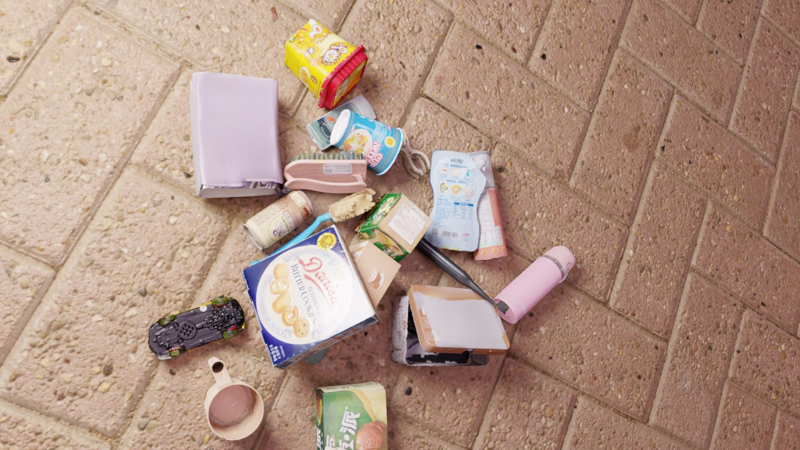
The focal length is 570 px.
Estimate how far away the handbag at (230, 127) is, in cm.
97.4
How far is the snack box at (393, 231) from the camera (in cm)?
106.0
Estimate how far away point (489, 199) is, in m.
1.119
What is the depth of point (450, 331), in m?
0.974
